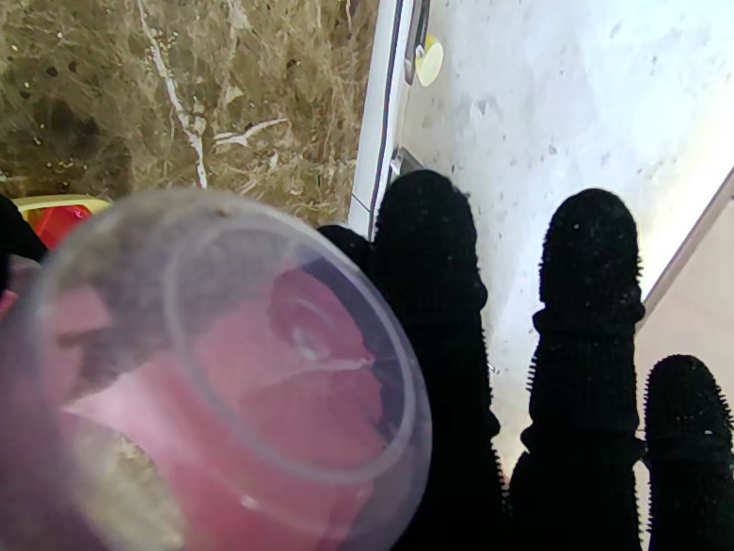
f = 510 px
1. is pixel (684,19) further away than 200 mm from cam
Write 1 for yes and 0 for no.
1
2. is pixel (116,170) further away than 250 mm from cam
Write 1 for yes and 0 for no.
1
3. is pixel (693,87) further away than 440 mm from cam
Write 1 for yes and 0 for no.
0
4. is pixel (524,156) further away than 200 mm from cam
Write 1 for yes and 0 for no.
1
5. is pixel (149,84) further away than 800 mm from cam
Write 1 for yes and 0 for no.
0
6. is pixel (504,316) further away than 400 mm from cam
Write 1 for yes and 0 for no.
1
